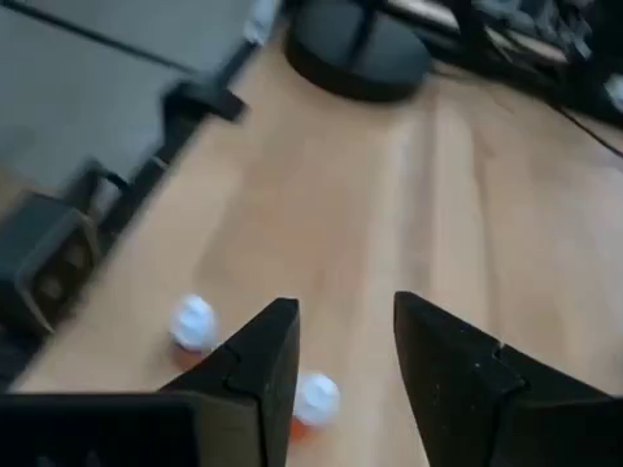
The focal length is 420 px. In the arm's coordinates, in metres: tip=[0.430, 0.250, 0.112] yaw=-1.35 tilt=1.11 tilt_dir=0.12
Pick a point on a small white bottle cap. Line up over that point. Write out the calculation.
Small white bottle cap: at (318, 391)
Where the gripper would land: (280, 439)
Error right in the image ≈ 0.008 m
Error up in the image ≈ 0.006 m
Image right, in the arm's axes = (cos(yaw), sin(yaw)) = (cos(-1.35), sin(-1.35)) = (0.219, -0.976)
Image up, in the arm's axes = (-sin(yaw), cos(yaw)) = (0.976, 0.219)
Move = error right × image right + error up × image up = 0.008 × (0.219, -0.976) + 0.006 × (0.976, 0.219) = (0.008, -0.006) m
New position = tip + move = (0.430, 0.250) + (0.008, -0.006) = (0.438, 0.244) m
Length of the move = √(0.008² + (-0.006)²) = 0.010 m
Already lined up (within 0.02 m)? 0.010 < 0.02, so yes
